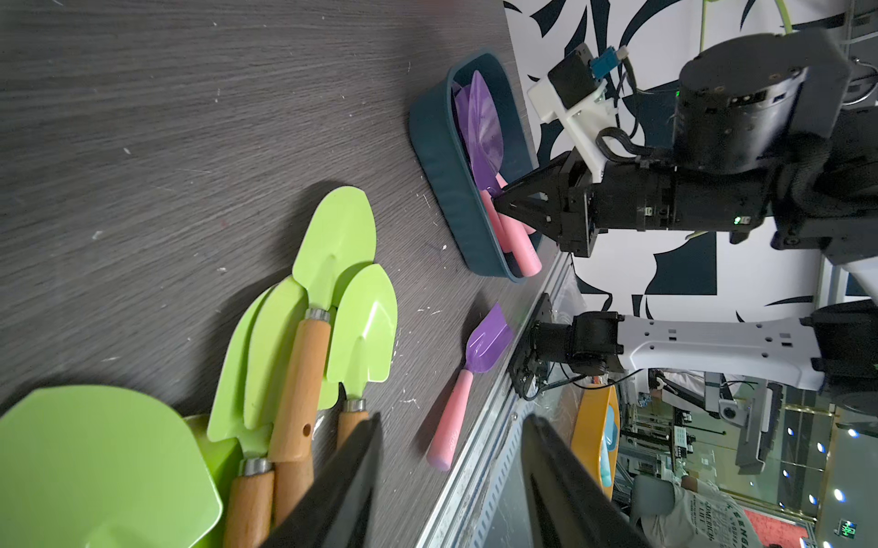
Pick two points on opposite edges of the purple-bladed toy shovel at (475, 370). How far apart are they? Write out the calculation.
Physical span ≈ 19.7 cm
Endpoints: (430, 463), (503, 314)
Span in pixels = sqrt((503 - 430)^2 + (463 - 314)^2) = 166 px
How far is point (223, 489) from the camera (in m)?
0.171
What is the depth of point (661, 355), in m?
0.413
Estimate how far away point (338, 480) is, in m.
0.068
